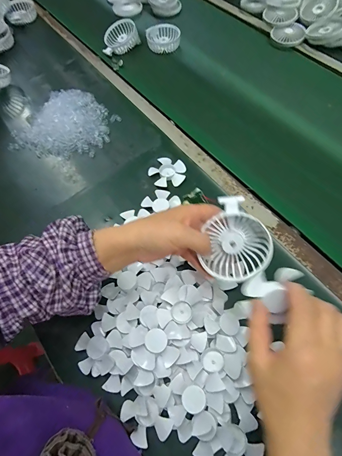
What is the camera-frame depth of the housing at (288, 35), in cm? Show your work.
Opposite edges: (270, 37), (305, 30)
Physical span across the view ~ 9.7 cm
Span in the image = sqrt((305 - 270)**2 + (37 - 30)**2) = 36 px
Focal length ~ 270 px
Depth = focal length * physical span / span in the image = 270 * 9.7 / 36 = 72.8 cm
